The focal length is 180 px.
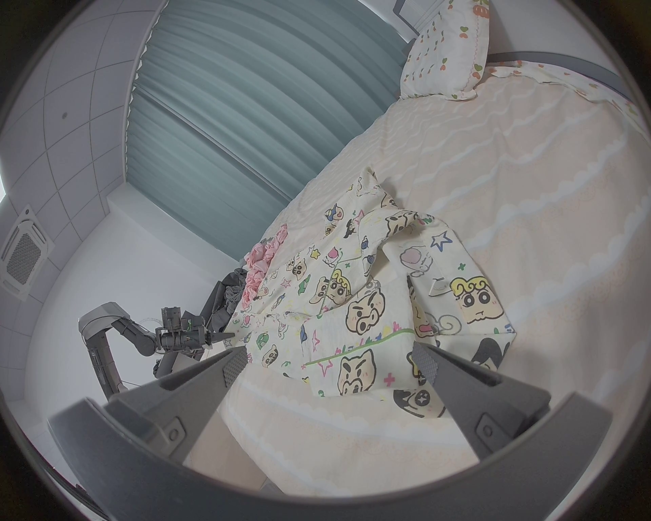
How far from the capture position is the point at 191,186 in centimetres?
168.4

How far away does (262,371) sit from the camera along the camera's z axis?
0.968ft

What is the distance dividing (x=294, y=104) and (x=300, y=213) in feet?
3.363

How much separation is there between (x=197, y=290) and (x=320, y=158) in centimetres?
241.3

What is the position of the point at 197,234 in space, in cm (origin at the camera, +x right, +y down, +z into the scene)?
(-196.0, -40.1, 232.5)

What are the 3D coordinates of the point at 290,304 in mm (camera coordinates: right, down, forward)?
(-74, 91, 359)

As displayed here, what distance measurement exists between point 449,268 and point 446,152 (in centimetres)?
21.9

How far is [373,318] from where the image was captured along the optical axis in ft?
0.491

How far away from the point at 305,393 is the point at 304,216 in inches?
25.43

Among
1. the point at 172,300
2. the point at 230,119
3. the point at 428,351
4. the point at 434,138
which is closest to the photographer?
the point at 428,351

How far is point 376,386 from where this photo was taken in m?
0.107

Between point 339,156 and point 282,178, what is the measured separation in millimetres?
775

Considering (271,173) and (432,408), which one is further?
(271,173)

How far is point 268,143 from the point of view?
1.327 m

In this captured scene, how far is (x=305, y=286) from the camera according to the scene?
0.338 meters

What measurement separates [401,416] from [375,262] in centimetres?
17.1

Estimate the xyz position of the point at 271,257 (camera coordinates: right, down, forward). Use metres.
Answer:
(-0.237, -0.013, 0.757)

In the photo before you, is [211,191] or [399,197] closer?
[399,197]

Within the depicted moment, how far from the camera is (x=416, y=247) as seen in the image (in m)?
0.180

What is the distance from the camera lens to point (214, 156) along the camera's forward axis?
141.0 centimetres

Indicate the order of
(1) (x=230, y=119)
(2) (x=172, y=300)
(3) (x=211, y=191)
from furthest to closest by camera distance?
1. (2) (x=172, y=300)
2. (3) (x=211, y=191)
3. (1) (x=230, y=119)

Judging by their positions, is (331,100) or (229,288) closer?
(229,288)

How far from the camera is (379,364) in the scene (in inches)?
4.53
